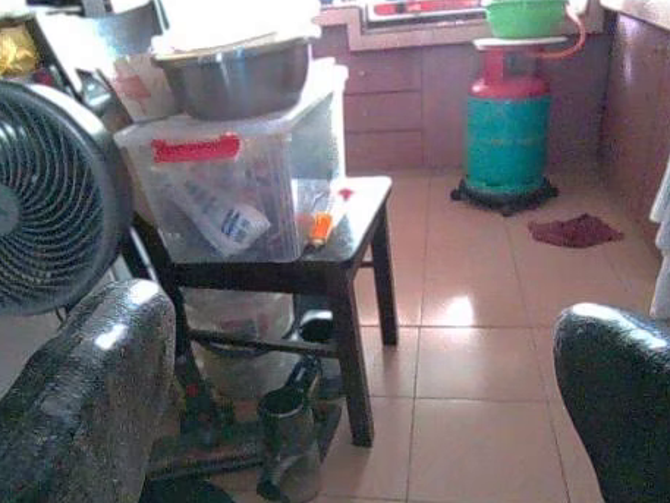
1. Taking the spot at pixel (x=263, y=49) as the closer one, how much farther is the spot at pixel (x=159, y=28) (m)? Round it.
It's 0.34 m deeper.
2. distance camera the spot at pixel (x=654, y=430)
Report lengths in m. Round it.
Close to 0.07 m.
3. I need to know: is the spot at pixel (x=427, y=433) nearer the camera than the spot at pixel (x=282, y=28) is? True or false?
false
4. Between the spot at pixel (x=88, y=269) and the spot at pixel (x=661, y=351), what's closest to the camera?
Looks like the spot at pixel (x=661, y=351).
